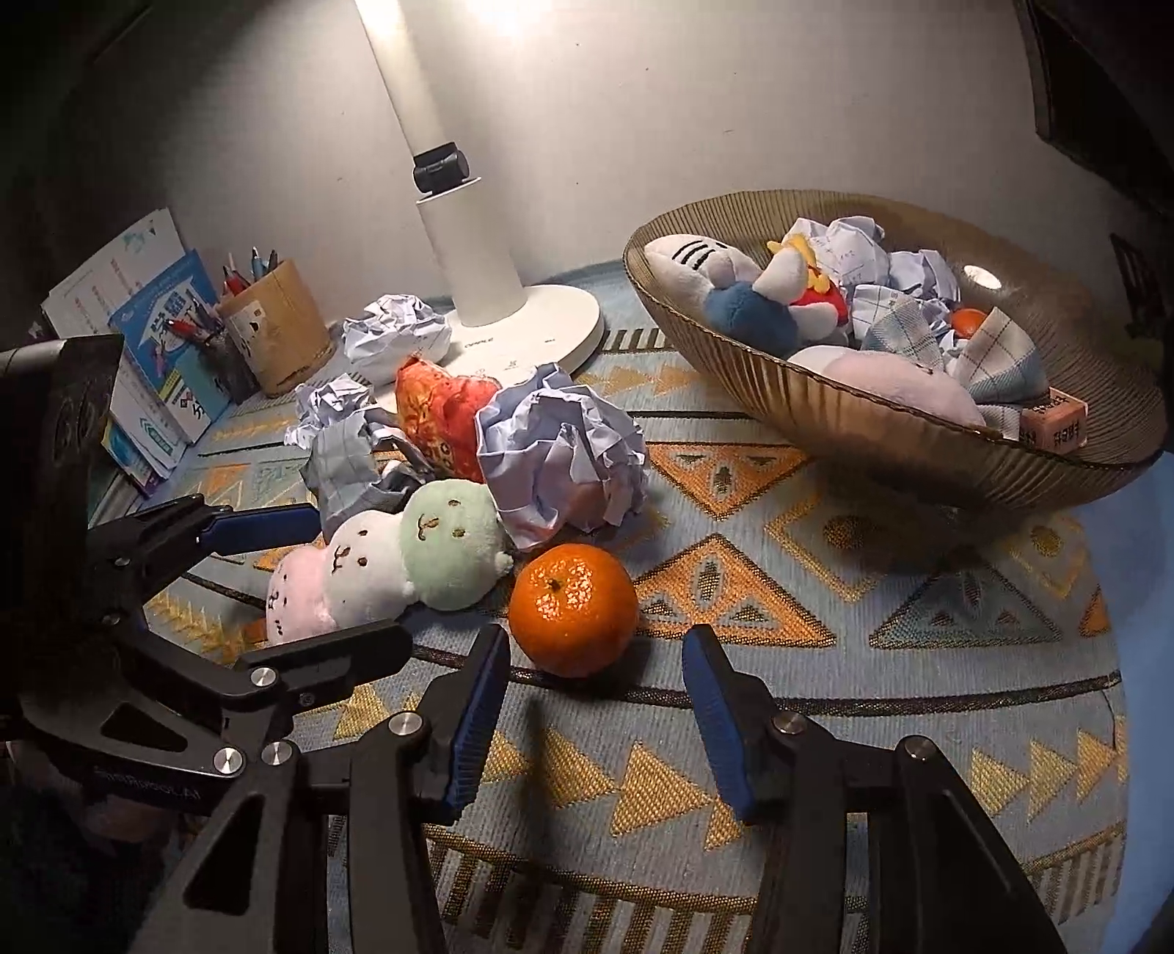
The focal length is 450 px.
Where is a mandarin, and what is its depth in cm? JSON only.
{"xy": [573, 610], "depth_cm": 11.9}
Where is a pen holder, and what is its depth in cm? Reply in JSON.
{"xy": [279, 331], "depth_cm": 32.6}
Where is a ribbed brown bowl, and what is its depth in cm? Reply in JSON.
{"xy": [881, 441], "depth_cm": 9.4}
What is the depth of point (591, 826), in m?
0.11
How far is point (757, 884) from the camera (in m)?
0.08
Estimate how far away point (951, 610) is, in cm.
11.6
